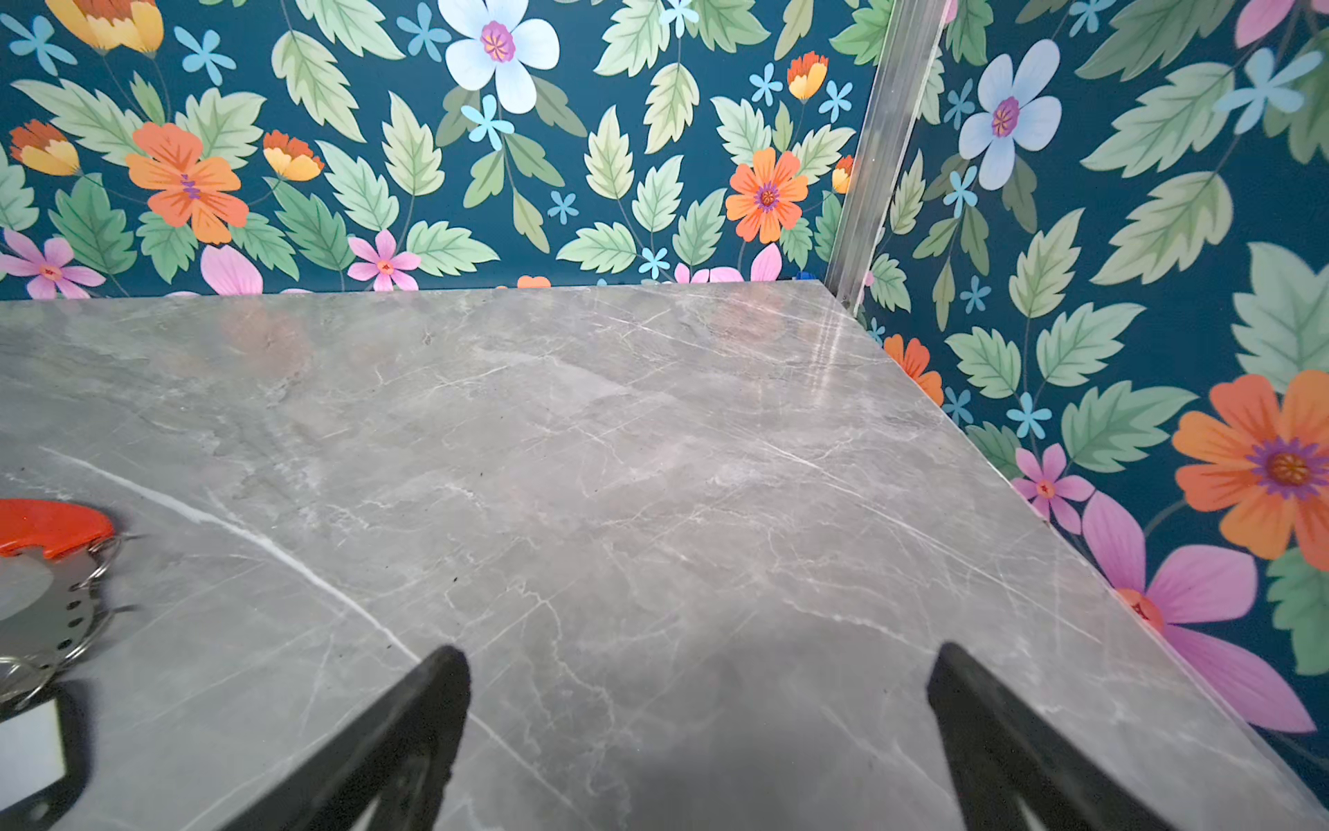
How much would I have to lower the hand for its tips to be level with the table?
Roughly 10.3 cm.
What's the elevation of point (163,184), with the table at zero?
Roughly 6.9 cm.
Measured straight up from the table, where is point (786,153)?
Roughly 10.9 cm.
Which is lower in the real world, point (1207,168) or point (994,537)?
Point (994,537).
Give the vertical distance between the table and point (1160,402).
Roughly 5.7 cm.
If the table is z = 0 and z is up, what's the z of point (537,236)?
Roughly 3.2 cm.
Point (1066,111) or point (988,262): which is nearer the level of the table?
Point (988,262).
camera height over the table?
Roughly 20.0 cm.
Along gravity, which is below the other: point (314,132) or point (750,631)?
Point (750,631).
